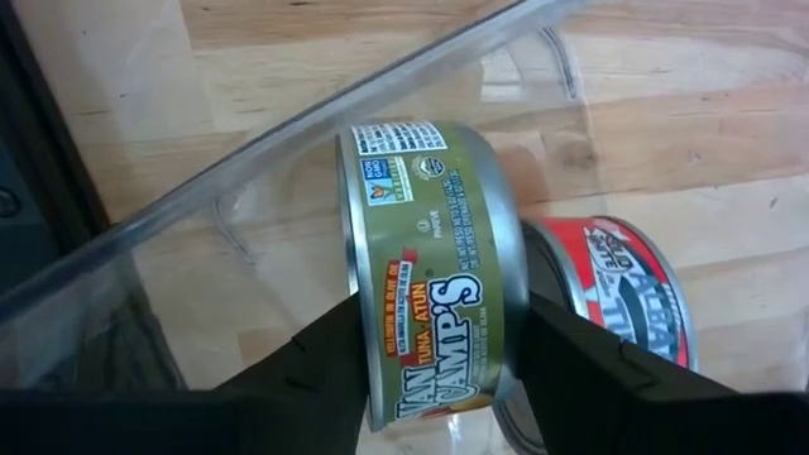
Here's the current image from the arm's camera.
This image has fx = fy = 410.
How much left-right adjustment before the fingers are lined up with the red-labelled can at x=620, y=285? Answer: right by 4.5 centimetres
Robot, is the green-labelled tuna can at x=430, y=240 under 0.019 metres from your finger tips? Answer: nope
